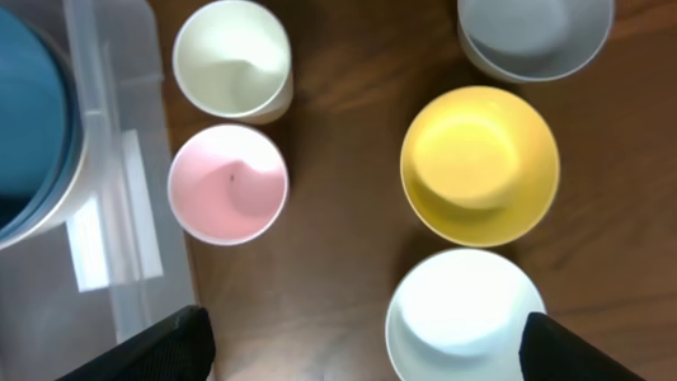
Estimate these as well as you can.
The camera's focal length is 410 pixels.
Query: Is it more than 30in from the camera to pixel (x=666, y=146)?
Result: No.
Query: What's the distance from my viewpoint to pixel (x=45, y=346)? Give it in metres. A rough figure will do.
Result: Around 0.35m.
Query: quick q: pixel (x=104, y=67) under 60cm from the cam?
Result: Yes.
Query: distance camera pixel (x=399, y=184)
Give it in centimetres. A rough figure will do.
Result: Around 35cm.
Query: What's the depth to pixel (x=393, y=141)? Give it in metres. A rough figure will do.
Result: Around 0.35m.
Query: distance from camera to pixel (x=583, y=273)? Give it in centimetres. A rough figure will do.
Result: Around 34cm.
